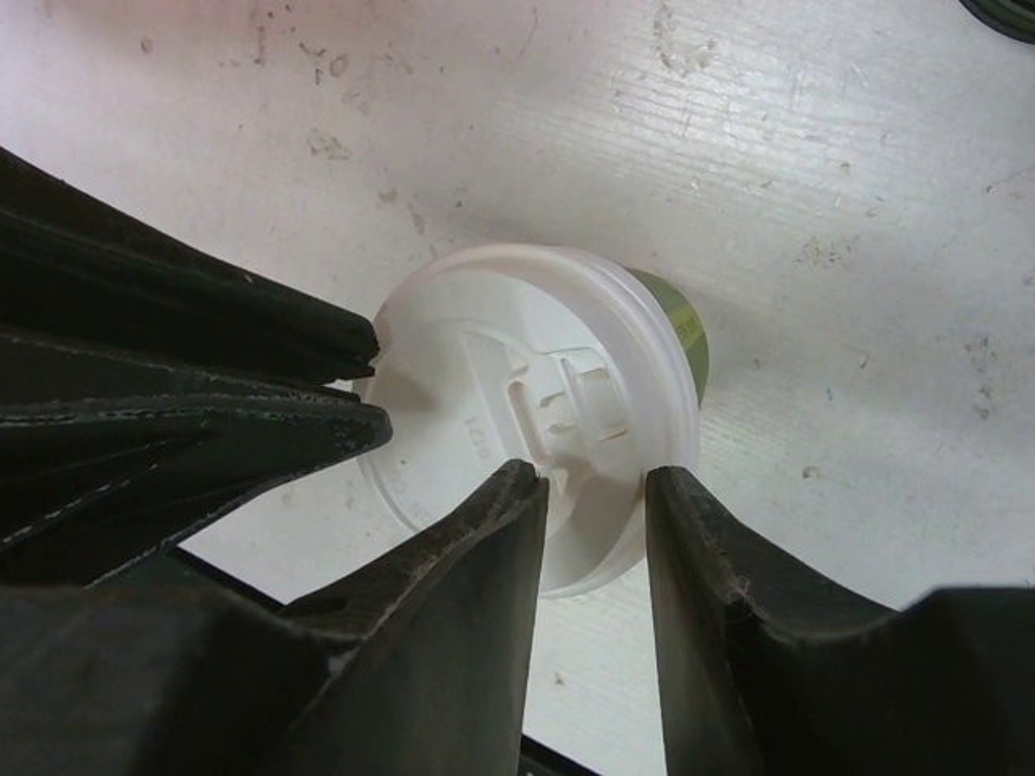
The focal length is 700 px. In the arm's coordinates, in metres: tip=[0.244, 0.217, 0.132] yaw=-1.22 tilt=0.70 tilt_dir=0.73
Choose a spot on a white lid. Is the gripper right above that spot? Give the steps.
White lid: pixel (532, 362)
Going straight down, the gripper lands at: (597, 467)
Gap right in the image: about -0.015 m
Gap up in the image: about 0.021 m
Image right, in the arm's axes = (cos(yaw), sin(yaw)) = (cos(-1.22), sin(-1.22)) = (0.344, -0.939)
Image up, in the arm's axes = (-sin(yaw), cos(yaw)) = (0.939, 0.344)
Move = gap right * image right + gap up * image up = -0.015 * (0.344, -0.939) + 0.021 * (0.939, 0.344) = (0.015, 0.021) m
New position = tip + move = (0.244, 0.217) + (0.015, 0.021) = (0.259, 0.238) m
Length of the move = sqrt(0.015^2 + 0.021^2) = 0.026 m
Lined up (within 0.02 m)? 0.026 >= 0.02, so no
